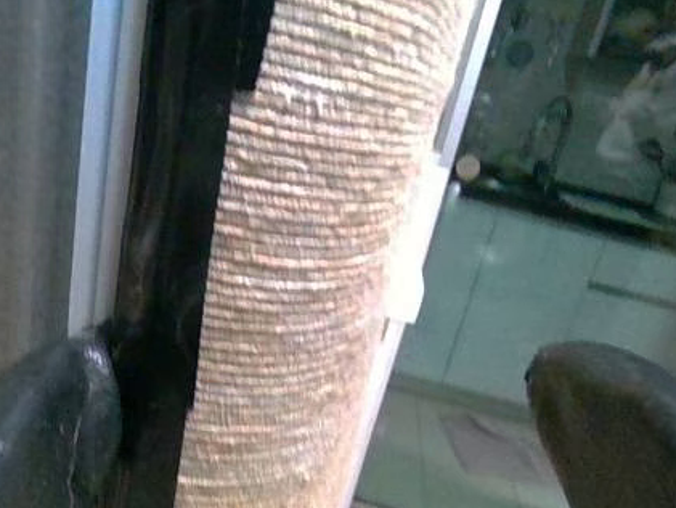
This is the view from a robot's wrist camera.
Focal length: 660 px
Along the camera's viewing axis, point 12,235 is 91 mm out.
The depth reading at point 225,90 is 73 mm.
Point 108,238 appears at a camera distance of 87 mm.
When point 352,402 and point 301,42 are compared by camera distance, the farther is point 352,402.
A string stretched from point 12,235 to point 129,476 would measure 39 mm.
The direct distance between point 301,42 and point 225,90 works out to 10 mm.
